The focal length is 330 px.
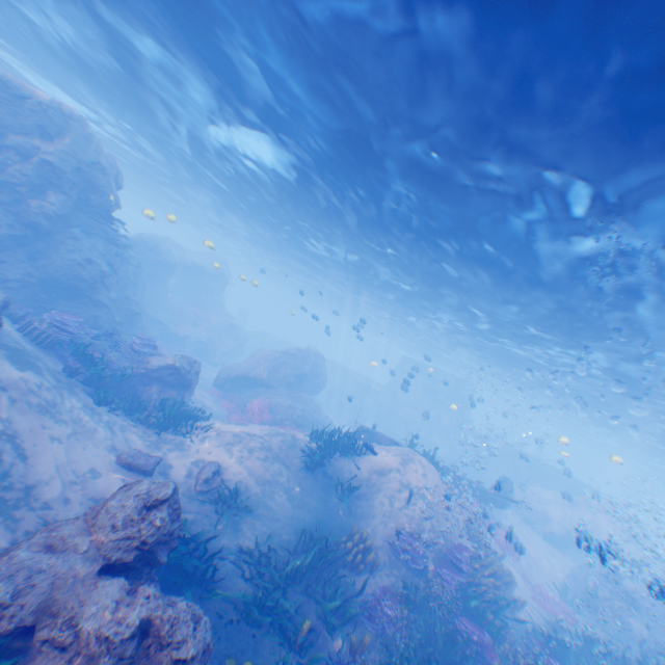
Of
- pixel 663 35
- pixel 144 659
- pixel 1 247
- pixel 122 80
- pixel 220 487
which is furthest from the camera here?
pixel 122 80

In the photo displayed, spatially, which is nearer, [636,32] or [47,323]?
[636,32]

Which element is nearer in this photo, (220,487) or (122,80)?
(220,487)

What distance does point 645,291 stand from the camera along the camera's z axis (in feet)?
37.3

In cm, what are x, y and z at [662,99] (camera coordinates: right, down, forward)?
(608, -430, 612)

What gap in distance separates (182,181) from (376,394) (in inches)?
1152

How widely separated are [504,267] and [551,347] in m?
9.51

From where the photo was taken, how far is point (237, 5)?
28.5ft

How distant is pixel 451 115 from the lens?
8.64 meters

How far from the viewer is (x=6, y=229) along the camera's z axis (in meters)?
13.2

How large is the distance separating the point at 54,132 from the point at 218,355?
21140mm

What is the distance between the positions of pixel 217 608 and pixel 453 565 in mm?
7860

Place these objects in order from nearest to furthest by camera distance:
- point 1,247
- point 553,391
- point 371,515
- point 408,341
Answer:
point 371,515 < point 1,247 < point 553,391 < point 408,341

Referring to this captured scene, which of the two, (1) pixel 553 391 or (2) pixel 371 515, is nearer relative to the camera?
(2) pixel 371 515

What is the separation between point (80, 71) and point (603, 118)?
22466mm

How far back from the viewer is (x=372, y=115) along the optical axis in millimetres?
9969

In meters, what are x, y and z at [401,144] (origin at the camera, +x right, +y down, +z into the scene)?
(2.19, -5.93, 10.52)

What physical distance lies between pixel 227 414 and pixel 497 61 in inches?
759

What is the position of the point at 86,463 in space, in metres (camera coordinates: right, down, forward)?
(-6.15, 3.29, 8.32)

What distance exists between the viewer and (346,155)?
12.4 meters

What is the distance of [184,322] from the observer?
99.2 feet

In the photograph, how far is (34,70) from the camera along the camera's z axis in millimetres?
19484

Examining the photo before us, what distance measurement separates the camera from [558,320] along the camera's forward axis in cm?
1669
